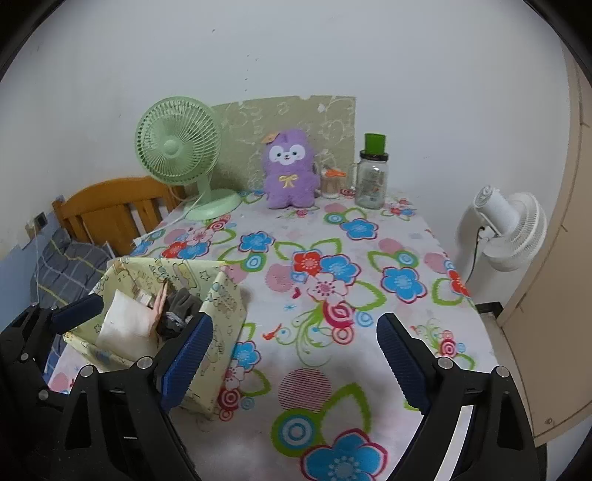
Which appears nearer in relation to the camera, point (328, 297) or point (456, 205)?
point (328, 297)

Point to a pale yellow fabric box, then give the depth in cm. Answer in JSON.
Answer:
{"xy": [222, 315], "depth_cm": 23.2}

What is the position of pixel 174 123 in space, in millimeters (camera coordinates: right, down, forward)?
(-255, -275, 377)

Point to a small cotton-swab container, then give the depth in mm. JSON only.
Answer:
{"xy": [330, 183], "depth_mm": 583}

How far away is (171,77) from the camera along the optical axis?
0.47 metres

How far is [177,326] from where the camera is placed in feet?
0.72

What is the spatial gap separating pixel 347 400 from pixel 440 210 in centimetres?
72.5

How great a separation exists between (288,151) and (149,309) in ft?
1.56

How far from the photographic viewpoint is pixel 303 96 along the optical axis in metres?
0.52

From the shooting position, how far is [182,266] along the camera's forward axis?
26.4cm

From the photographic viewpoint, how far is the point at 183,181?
48.5cm

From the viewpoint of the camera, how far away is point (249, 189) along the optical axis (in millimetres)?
702

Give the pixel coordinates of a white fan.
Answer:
[507,229]

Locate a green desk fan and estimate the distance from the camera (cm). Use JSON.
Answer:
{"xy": [178, 148], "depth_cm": 40.4}

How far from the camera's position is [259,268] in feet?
1.29

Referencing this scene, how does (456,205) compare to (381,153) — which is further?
(456,205)

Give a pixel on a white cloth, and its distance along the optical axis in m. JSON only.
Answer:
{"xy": [126, 326], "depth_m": 0.199}

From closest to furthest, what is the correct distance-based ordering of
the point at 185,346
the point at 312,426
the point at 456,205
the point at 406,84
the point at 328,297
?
the point at 185,346 < the point at 312,426 < the point at 328,297 < the point at 406,84 < the point at 456,205

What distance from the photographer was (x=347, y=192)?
64.1 centimetres

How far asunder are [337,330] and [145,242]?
0.50 m

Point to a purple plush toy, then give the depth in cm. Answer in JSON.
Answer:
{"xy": [291, 168], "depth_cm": 53.6}

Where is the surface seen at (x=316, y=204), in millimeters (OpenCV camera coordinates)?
(59, -128, 584)

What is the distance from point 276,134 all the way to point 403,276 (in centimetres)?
48.1
